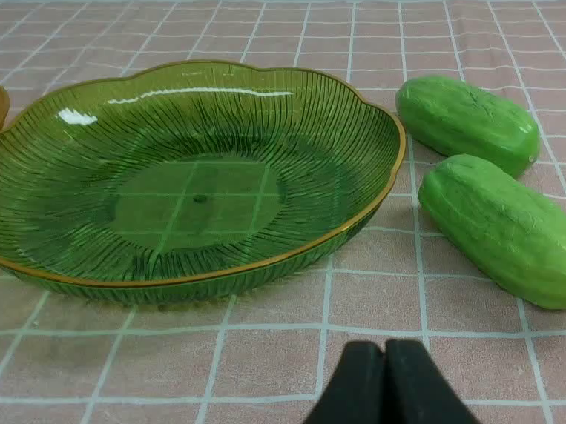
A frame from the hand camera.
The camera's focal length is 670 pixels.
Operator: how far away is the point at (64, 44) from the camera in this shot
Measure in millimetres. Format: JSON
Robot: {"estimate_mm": 662}
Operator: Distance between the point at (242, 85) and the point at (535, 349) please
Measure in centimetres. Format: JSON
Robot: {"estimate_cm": 28.1}
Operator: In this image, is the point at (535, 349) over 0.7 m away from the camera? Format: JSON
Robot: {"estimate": false}
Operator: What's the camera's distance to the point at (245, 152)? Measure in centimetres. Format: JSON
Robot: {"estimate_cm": 46.4}
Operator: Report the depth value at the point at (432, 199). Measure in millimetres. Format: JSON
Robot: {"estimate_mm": 349}
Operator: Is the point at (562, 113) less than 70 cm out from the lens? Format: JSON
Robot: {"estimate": true}
